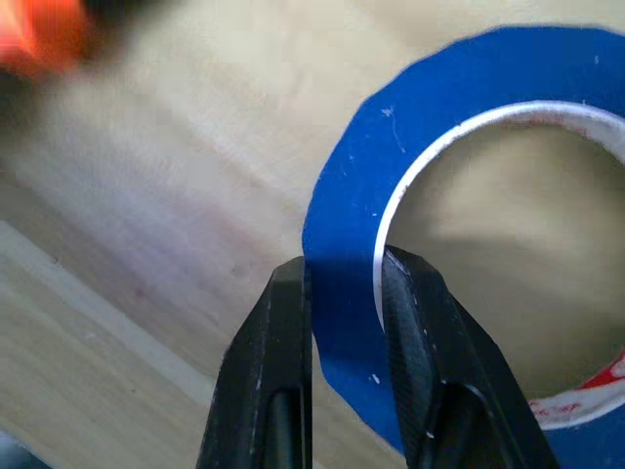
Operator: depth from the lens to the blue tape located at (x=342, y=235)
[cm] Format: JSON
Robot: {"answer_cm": 9.4}
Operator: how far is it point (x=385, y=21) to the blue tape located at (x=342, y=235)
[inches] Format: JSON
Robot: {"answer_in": 2.5}
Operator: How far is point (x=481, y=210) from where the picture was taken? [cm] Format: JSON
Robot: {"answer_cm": 10.7}
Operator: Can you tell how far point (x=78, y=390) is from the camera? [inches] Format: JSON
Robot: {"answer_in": 4.8}
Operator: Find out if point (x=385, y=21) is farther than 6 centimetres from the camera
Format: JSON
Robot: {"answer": true}
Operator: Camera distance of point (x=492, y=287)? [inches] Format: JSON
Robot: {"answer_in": 4.2}
